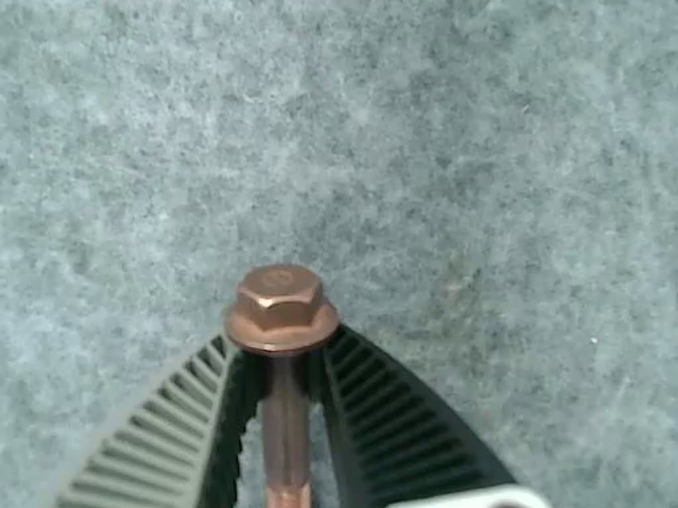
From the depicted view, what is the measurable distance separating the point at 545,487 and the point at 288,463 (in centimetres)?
7.8

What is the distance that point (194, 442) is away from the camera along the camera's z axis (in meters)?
0.091

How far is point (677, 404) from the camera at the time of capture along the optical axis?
0.175 metres

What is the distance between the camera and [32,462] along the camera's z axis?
136mm

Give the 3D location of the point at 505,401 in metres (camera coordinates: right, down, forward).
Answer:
(0.044, 0.039, 0.159)

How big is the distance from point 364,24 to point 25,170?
0.087 m

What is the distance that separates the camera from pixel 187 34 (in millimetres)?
139

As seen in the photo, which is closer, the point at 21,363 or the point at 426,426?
the point at 426,426

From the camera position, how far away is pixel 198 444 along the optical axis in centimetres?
9.0

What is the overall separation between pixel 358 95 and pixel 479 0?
0.041 meters

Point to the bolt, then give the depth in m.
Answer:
[282,309], 0.111 m

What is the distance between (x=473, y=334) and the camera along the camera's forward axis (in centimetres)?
16.0

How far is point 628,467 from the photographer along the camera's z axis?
0.171 metres

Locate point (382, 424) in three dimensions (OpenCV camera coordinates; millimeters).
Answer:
(7, 27, 96)

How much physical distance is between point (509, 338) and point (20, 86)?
13.4 centimetres

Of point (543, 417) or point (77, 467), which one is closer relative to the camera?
point (77, 467)

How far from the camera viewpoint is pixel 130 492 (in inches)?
3.20
